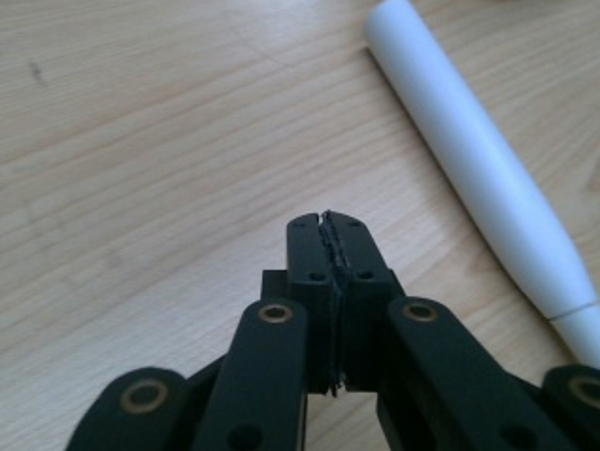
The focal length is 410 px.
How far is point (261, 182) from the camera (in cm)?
16.6
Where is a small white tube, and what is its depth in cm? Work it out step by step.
Location: (504, 200)
Opposite edges: (478, 223), (536, 185)
Span in pixels = sqrt((536 - 478)^2 + (223 - 185)^2) = 69 px
Actual span: about 2.4 cm
Depth = focal length * actual span / span in pixels = 410 * 2.4 / 69 = 14.3 cm
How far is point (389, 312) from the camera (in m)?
0.071
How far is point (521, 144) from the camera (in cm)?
18.4
